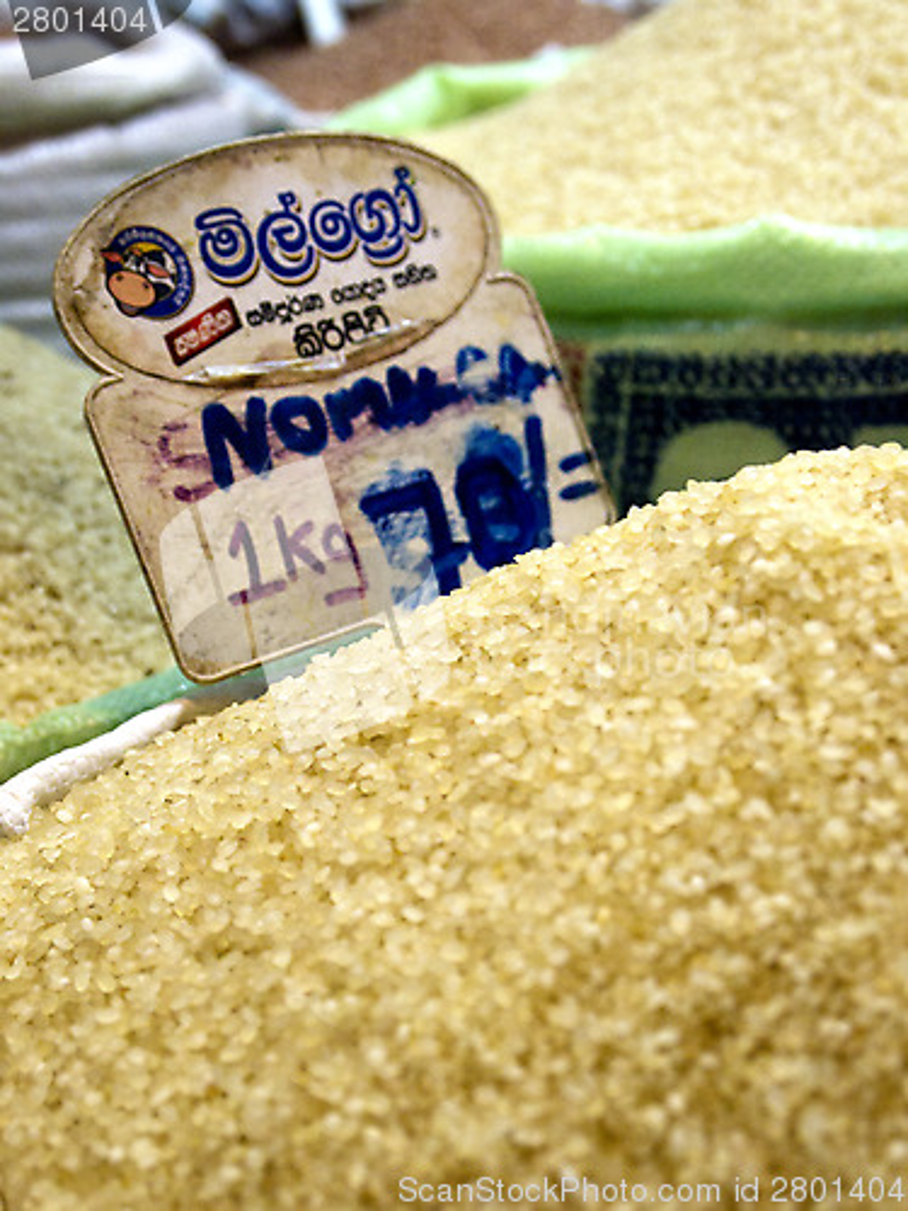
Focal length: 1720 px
* **depth reading for the cartoon face logo at x=146, y=274 (mm):** 534
* **depth reading for the sign attached to sack at x=318, y=391 (mm):** 560
* **depth reading for the red sticker on label at x=202, y=330 (mm):** 542
* **depth reading for the point at x=756, y=911 (mm):** 439
* **depth reading for the point at x=267, y=383 (mm):** 552
